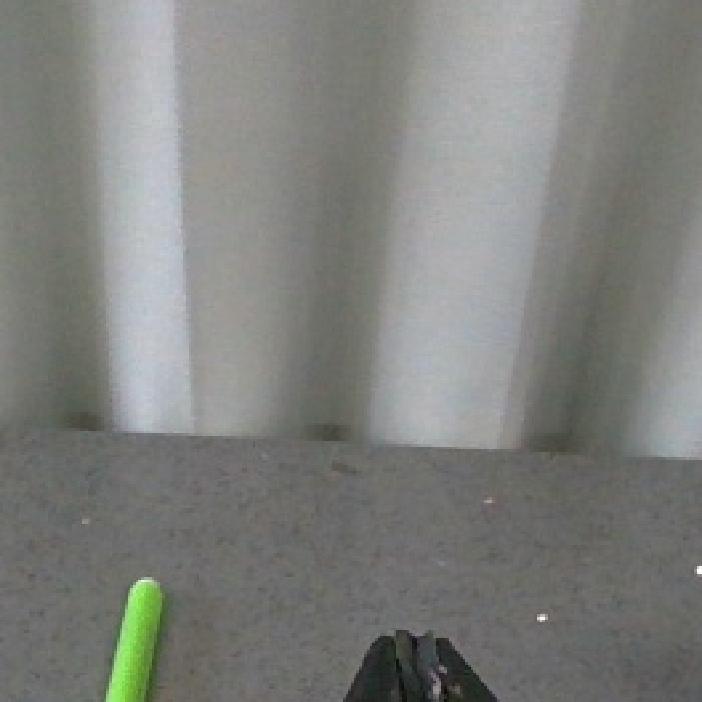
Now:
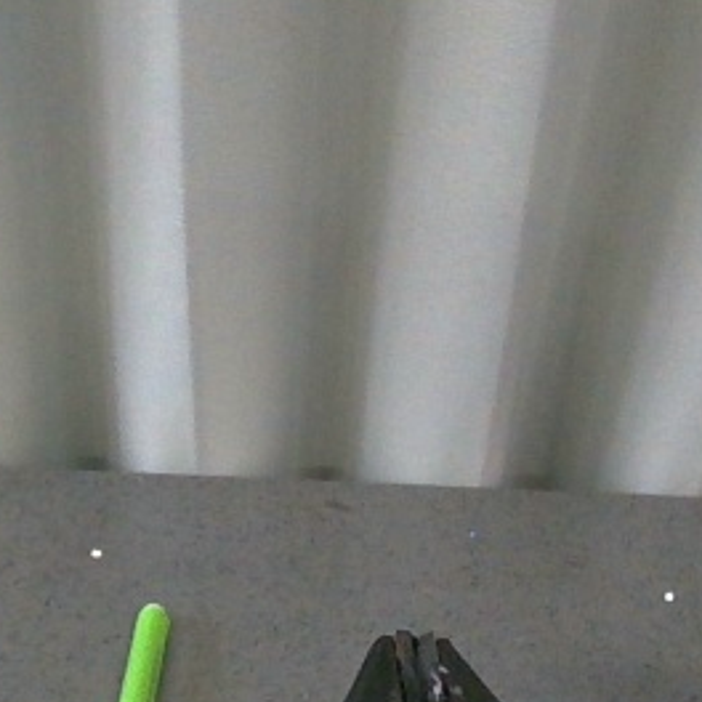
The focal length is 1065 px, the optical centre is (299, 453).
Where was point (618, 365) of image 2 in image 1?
[647, 320]
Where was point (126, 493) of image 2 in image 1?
[118, 455]
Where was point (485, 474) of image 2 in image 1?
[503, 435]
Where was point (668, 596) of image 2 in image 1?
[700, 571]
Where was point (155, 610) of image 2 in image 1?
[148, 585]
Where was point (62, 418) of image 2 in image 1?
[50, 374]
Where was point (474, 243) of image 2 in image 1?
[496, 186]
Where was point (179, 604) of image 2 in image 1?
[174, 578]
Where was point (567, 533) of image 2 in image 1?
[590, 500]
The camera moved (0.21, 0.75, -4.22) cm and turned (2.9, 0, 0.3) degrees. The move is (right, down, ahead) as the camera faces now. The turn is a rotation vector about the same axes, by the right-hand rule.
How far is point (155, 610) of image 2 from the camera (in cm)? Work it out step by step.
In image 1: (148, 585)
Lens distortion: small
Without the rotation = (148, 585) rotated by (-2.9, 0, -0.3) degrees = (148, 641)
Parallax in y = 641 - 610 = 31 px
Pixels from centre = 641 - 453 = 188 px
Depth = (focal length * move down - pixels from centre * move ahead) / parallax = (1065 * 0.75 - 188 * (-4.22)) / 31 = (798.75 - (-793.36)) / 31 = 1592.11 / 31 = 51.4 cm
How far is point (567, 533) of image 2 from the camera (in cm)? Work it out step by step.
In image 1: (590, 500)
Lens distortion: small
Without the rotation = (590, 500) rotated by (-2.9, 0, -0.3) degrees = (591, 553)
Parallax in x = 591 - 567 = 24 px
Pixels from centre = 591 - 299 = 292 px
Depth = (focal length * move right - pixels from centre * move ahead) / parallax = (1065 * 0.21 - 292 * (-4.22)) / 24 = (223.65 - (-1232.24)) / 24 = 1455.89 / 24 = 60.7 cm
